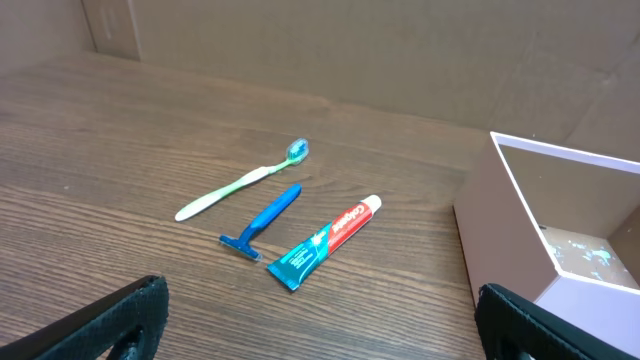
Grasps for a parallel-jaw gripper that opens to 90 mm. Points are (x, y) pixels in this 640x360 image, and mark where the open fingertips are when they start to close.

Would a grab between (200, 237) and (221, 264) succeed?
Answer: No

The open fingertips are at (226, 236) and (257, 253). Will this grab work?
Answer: No

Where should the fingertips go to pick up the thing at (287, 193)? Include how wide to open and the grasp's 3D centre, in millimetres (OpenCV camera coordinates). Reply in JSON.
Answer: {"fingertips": [[258, 209], [283, 227]], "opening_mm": 36, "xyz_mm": [-52, 38, 332]}

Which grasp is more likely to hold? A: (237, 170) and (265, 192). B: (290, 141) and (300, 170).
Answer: A

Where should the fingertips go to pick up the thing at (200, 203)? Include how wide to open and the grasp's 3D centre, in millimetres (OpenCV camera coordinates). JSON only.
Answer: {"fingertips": [[247, 166], [273, 187]], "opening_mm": 50, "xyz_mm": [-72, -5, 387]}

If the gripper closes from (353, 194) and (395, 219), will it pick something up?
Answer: No

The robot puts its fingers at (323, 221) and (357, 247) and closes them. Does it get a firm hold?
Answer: Yes

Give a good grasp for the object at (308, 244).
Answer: [[318, 226], [350, 252]]

